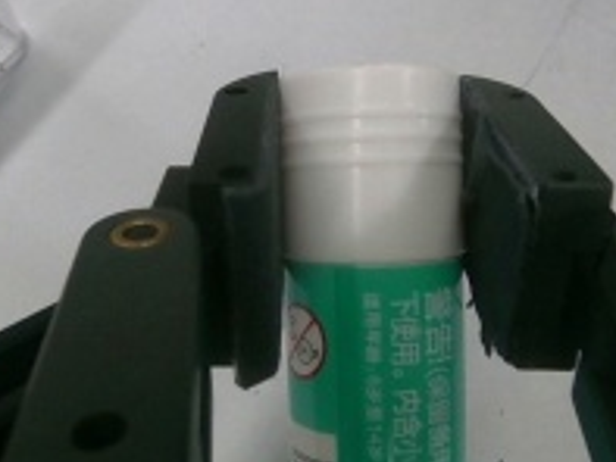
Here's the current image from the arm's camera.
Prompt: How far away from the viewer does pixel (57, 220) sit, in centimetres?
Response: 18.2 centimetres.

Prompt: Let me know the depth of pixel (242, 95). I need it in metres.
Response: 0.098 metres.

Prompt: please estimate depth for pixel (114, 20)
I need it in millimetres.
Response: 203 millimetres.

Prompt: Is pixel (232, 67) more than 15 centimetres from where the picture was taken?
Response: Yes.

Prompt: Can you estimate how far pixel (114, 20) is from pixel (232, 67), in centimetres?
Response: 3.9 centimetres.

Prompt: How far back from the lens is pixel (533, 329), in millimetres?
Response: 82 millimetres.

